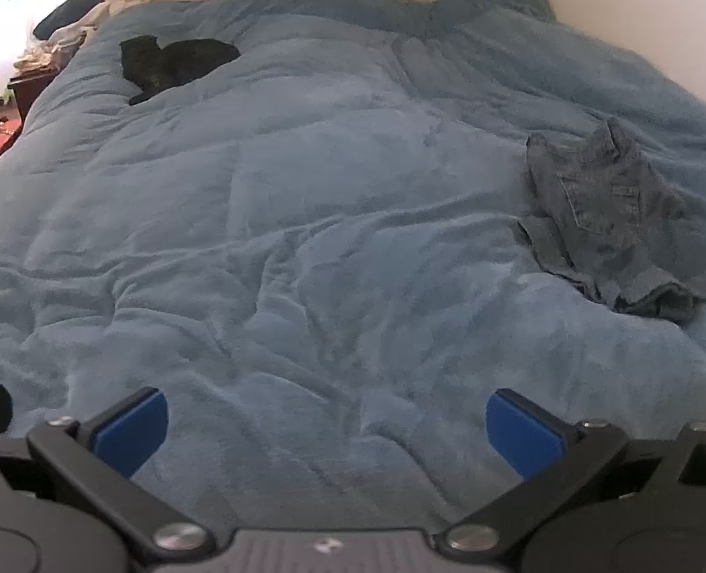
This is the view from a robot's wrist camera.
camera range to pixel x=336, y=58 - 106.9cm
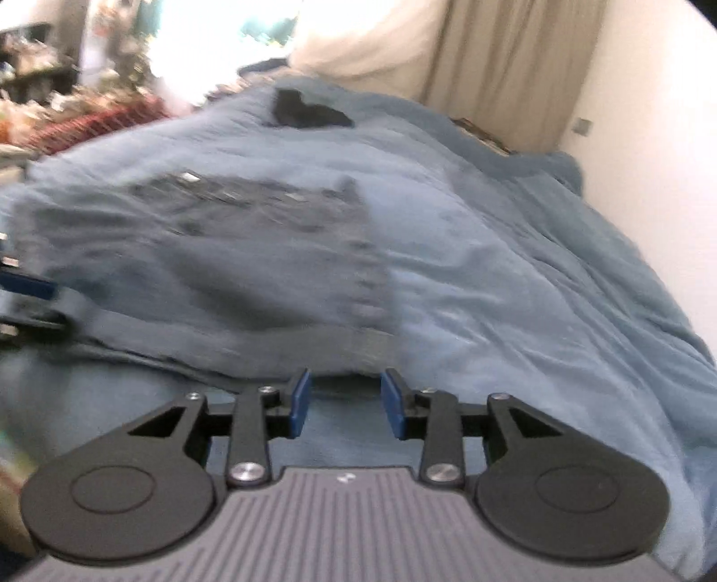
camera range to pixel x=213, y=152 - 62.8cm
